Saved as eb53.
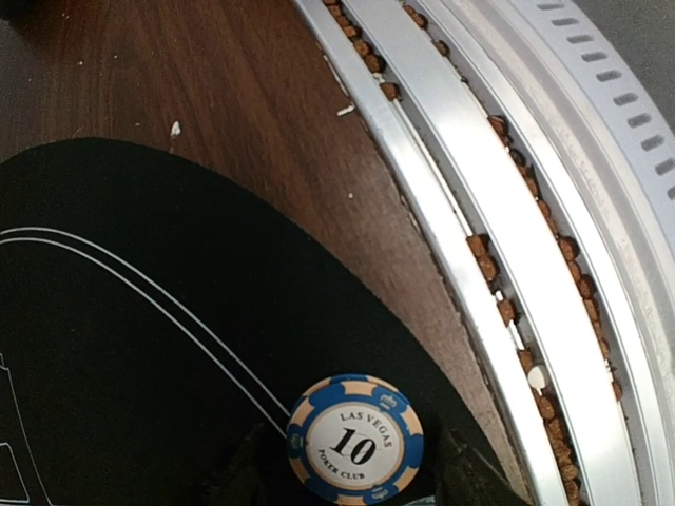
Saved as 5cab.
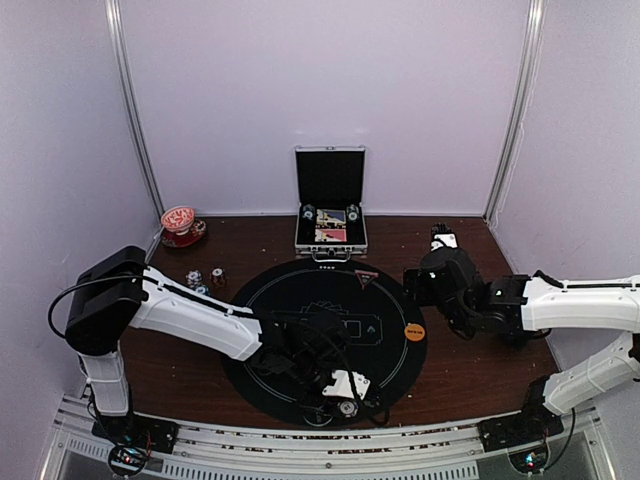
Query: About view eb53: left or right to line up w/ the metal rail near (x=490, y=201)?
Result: Right
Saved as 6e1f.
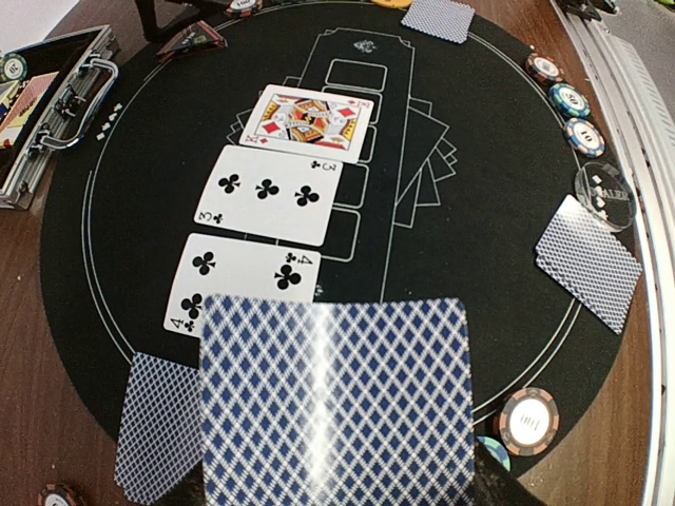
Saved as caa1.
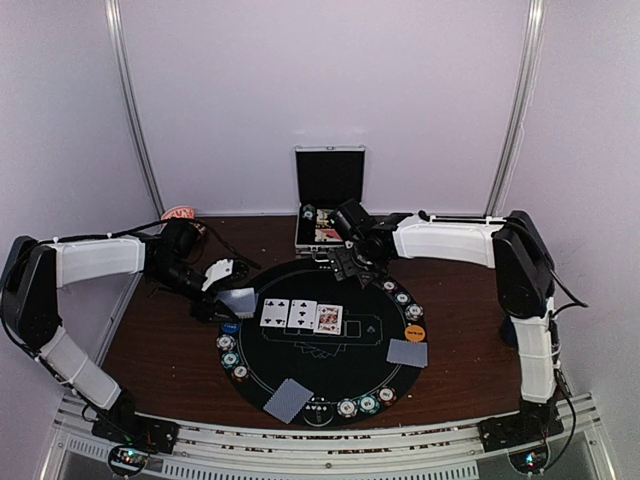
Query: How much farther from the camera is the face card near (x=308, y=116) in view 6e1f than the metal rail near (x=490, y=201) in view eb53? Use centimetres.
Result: 13.0cm
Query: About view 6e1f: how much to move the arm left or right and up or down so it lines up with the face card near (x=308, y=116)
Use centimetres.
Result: Left by 3.1cm / up by 8.4cm
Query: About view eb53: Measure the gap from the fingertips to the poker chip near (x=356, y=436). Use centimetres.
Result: 1.0cm
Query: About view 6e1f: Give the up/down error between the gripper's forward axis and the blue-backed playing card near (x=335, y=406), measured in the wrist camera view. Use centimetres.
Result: Up by 3.3cm
